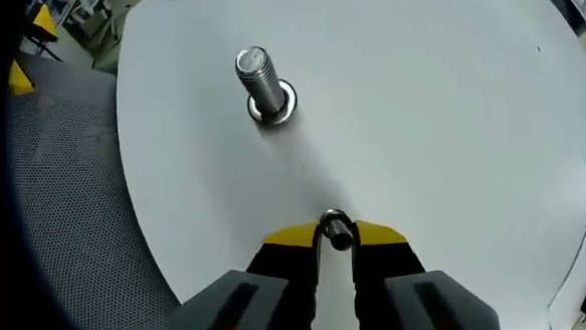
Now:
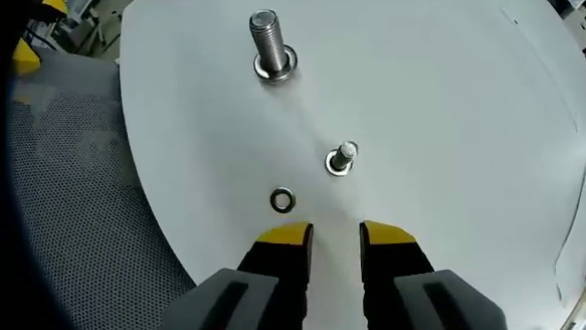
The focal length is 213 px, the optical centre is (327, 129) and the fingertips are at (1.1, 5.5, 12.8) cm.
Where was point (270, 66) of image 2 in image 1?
[265, 109]
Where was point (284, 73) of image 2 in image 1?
[282, 117]
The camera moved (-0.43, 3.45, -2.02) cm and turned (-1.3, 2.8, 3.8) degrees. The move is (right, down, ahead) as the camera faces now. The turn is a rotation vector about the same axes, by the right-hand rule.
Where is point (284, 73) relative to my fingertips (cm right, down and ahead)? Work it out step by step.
In image 1: (282, 117)
Lens distortion: small
Without the rotation = (282, 117) rotated by (1.3, -2.8, -3.8) degrees = (270, 115)
Parallax in y = 115 − 73 = 42 px
Pixels from centre = 115 − 129 = -14 px
Depth = (focal length × move down − pixels from centre × move ahead) / parallax = (213 × 3.45 − (-14) × (-2.02)) / 42 = (734.85 − 28.28) / 42 = 706.57 / 42 = 16.8 cm
Right of the camera ≈ -3.5 cm
Down from the camera ≈ -4.6 cm
Offset = (right, down, depth) − fingertips = (-3.5, -4.6, 16.8) − (1.1, 5.5, 12.8) = (-4.6, -10.1, 4.0) cm
Is that point where the fingertips would close? no
